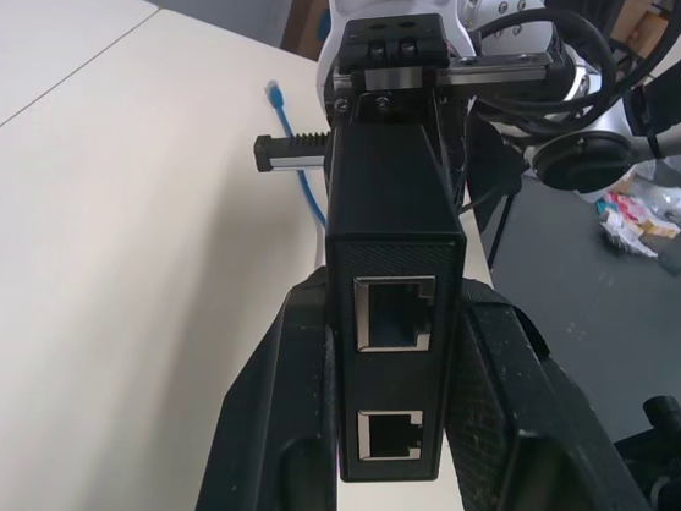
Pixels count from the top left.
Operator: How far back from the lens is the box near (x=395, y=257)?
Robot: It's 7.1 centimetres away.
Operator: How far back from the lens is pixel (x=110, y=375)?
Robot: It's 23.3 centimetres away.
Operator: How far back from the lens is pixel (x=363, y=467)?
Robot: It's 8.9 centimetres away.
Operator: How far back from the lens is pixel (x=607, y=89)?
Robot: It's 19.9 centimetres away.
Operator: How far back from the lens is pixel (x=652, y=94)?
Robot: It's 31.0 centimetres away.
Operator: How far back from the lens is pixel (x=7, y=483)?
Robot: It's 19.0 centimetres away.
